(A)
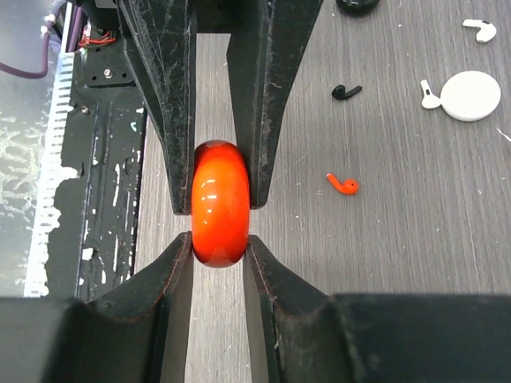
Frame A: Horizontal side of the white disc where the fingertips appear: left
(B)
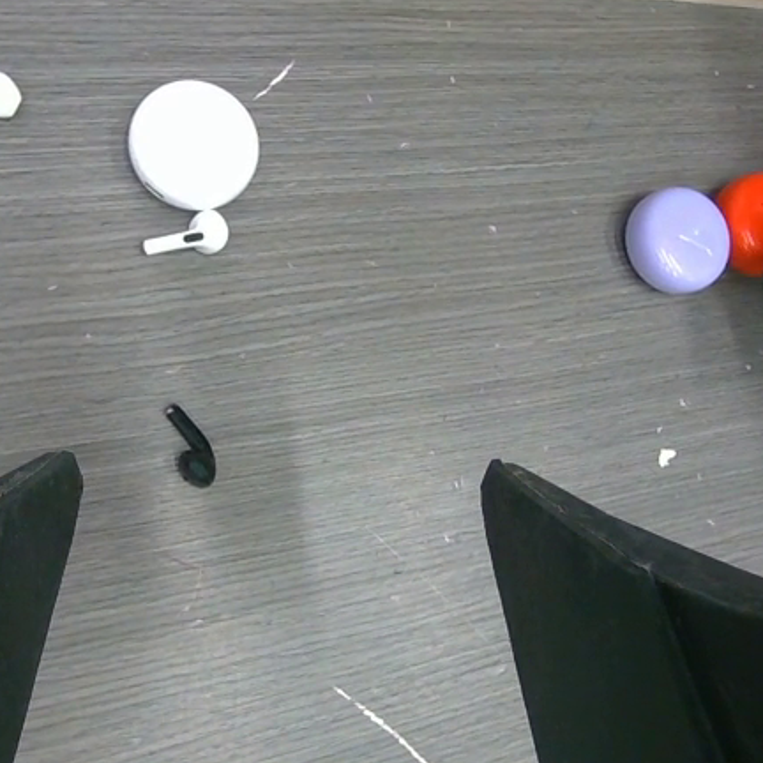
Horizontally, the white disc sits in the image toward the left.
